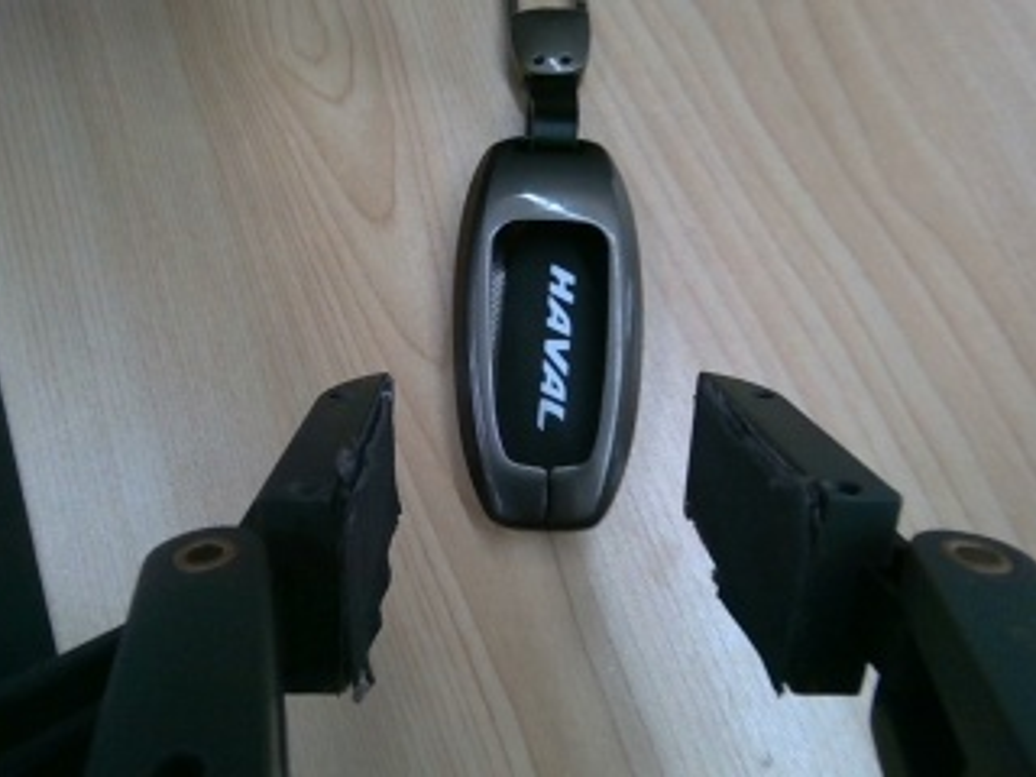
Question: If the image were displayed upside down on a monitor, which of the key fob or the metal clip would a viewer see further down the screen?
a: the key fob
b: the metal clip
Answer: b

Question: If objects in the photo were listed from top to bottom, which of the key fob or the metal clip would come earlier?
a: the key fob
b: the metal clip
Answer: b

